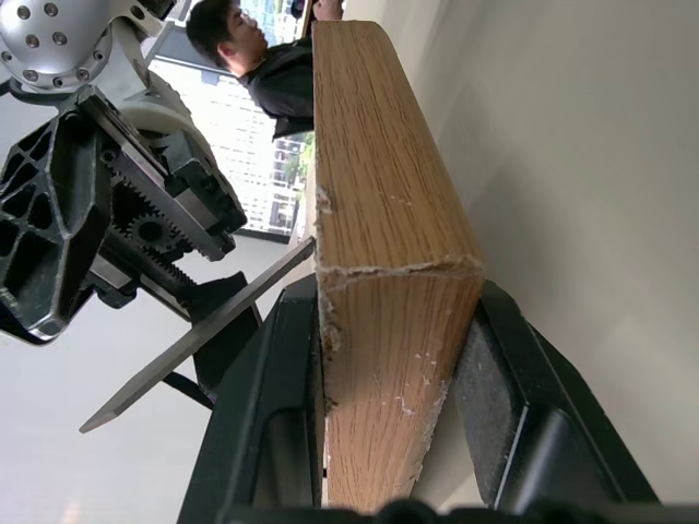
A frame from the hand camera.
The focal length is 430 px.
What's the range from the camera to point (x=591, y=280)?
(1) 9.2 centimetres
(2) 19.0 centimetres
1
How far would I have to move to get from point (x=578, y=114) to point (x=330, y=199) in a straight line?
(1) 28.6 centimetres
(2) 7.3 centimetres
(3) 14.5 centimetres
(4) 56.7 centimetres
2
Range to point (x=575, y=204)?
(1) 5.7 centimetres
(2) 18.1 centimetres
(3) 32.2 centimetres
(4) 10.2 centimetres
4
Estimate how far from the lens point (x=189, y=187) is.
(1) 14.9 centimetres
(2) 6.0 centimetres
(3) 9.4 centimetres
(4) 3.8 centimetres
1
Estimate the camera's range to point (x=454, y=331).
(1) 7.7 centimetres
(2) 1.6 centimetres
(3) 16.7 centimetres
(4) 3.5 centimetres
1
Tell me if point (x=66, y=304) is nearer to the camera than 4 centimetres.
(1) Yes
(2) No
2
